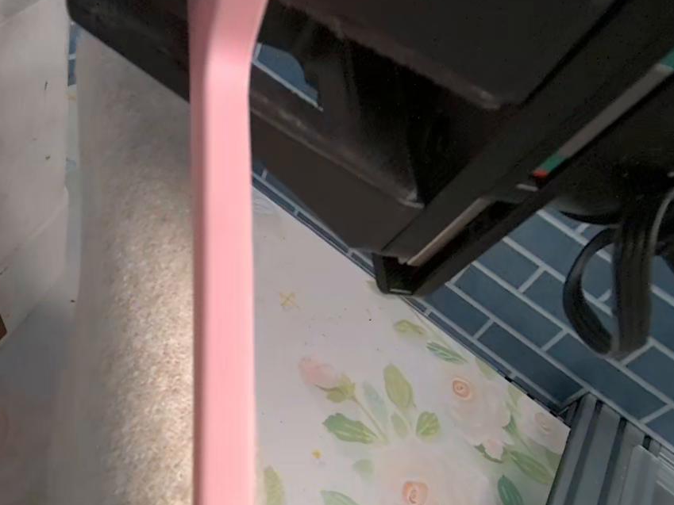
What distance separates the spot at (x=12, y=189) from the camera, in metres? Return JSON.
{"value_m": 0.332}
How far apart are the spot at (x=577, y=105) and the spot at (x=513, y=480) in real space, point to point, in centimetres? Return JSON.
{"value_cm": 50.7}
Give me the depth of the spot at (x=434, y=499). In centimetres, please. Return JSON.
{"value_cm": 48.0}
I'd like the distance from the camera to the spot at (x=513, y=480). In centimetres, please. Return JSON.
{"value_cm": 53.8}
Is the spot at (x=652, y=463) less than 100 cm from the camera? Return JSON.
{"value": true}
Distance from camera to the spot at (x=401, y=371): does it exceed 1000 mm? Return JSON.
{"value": false}
